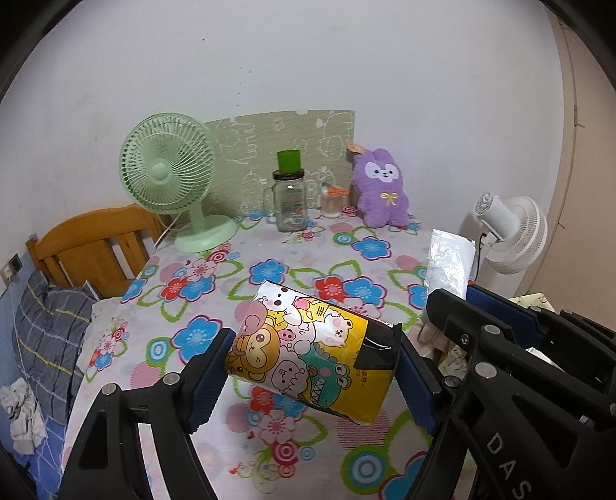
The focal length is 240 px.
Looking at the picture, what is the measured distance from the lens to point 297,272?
1.418ft

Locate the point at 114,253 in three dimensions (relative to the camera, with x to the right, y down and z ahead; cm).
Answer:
(-72.9, -5.8, 65.7)

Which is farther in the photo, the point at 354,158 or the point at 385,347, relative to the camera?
the point at 354,158

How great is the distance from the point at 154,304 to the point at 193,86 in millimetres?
547

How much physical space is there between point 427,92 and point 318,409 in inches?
30.32

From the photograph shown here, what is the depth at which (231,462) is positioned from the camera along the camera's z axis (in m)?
0.175

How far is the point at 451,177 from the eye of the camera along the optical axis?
2.116 ft

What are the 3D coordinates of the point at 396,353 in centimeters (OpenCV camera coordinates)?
(3.8, 3.7, 9.6)

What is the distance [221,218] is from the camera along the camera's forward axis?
0.601 meters

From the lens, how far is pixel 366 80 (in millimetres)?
469

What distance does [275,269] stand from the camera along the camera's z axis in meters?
0.442

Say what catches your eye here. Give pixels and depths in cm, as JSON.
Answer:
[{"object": "cartoon-print pack", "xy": [308, 350], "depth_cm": 9.6}, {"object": "floral table", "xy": [200, 277], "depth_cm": 43.2}]

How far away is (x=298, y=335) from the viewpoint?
0.100 meters

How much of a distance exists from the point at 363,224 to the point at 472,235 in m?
0.559

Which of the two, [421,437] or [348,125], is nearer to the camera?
[421,437]

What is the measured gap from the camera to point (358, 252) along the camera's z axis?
1.566ft

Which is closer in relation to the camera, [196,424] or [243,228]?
[196,424]

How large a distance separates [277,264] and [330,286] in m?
0.120
